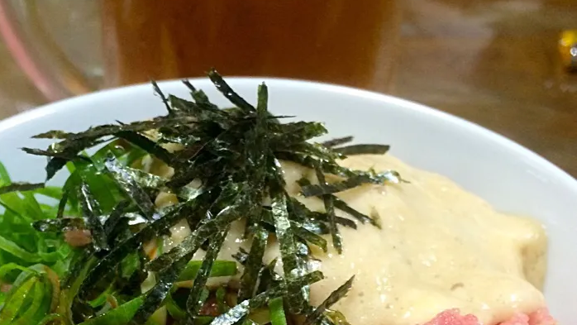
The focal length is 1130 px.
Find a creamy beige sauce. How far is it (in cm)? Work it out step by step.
Pixel: (417, 255)
Endpoints: (173, 235), (543, 265)
Size in pixels = √((543 - 173)² + (265 - 235)²) = 371 px
True size ≈ 7.0 cm
Distance from the camera = focal length · true size / size in pixels = 1130 · 7.0 / 371 = 21.3 cm
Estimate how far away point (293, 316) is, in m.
0.198
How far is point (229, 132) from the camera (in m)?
0.217
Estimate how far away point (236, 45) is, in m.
0.268
